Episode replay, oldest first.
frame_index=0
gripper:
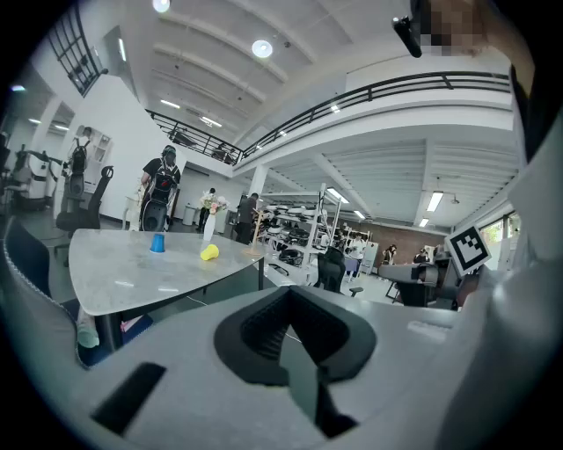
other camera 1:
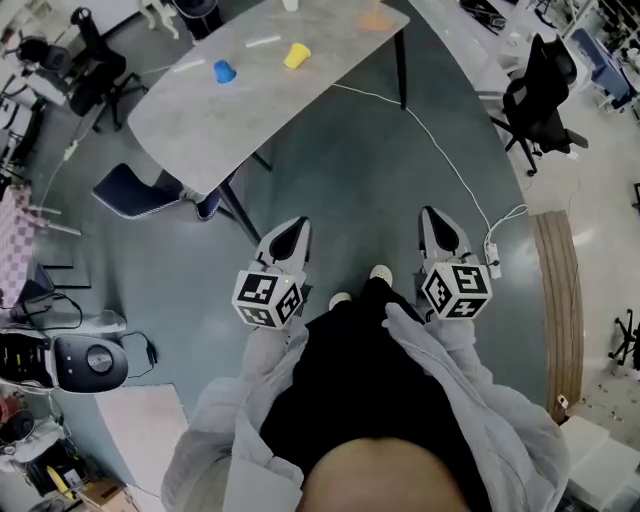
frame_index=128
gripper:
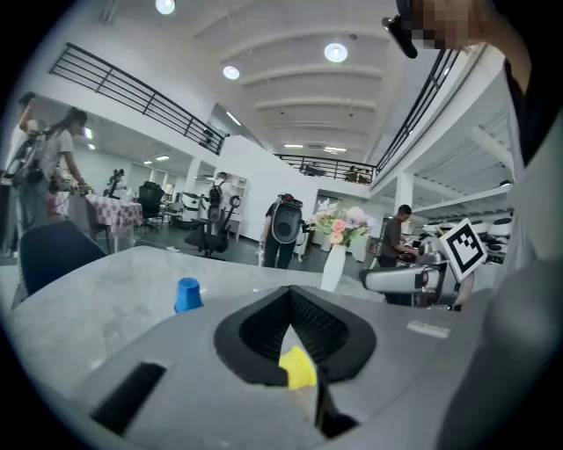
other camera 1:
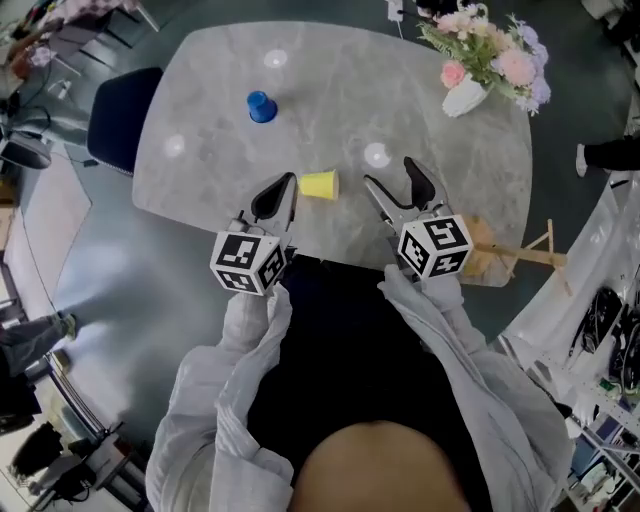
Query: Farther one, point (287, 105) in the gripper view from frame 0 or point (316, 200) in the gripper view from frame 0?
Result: Point (287, 105) in the gripper view from frame 0.
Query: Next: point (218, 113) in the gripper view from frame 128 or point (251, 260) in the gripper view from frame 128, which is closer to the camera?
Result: Point (251, 260) in the gripper view from frame 128.
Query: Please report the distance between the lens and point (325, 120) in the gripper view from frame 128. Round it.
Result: Approximately 536 cm.
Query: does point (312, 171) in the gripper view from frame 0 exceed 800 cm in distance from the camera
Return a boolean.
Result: False
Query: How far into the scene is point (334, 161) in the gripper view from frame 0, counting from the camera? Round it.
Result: Approximately 270 cm.
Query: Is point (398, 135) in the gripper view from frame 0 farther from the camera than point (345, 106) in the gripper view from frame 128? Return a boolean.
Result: False
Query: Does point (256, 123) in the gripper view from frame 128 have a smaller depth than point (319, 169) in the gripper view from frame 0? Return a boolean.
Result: False
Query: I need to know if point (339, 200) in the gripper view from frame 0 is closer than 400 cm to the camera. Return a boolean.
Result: True
